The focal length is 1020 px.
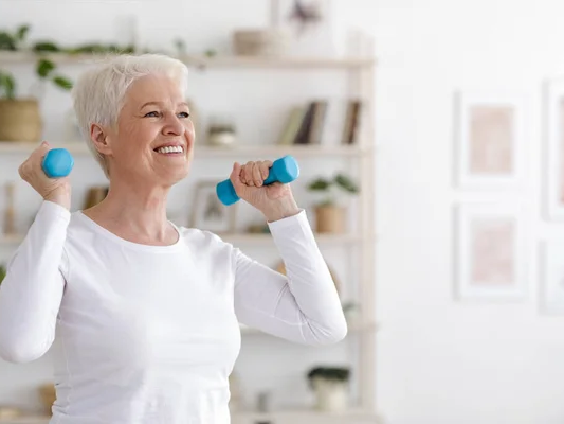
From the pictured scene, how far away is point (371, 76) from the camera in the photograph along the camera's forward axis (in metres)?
4.75

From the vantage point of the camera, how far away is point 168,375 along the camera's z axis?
1639 millimetres

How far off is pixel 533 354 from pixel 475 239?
2.03 ft

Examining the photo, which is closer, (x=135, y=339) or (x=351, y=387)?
(x=135, y=339)

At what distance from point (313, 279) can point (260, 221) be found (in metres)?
2.94

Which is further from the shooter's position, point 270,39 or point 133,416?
point 270,39

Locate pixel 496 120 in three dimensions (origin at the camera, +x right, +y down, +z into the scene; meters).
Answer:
(1.02, -0.44, 4.87)

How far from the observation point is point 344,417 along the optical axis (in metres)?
4.58

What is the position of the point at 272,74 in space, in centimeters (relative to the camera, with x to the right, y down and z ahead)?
(-4, -64, 477)

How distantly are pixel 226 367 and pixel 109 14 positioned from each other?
10.7 ft

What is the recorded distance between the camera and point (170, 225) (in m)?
1.85

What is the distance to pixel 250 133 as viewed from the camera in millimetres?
4764

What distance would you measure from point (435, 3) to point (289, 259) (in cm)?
328

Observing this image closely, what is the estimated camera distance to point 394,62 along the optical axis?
4.83 meters

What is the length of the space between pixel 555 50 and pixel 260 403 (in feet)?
7.13

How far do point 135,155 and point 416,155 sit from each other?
3.18 metres

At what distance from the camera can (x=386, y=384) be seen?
4.83m

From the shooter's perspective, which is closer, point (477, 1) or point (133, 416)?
point (133, 416)

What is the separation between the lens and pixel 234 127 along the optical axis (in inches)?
183

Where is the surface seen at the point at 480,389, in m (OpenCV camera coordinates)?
(0.95, 0.84, 4.86)

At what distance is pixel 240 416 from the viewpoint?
14.9 ft
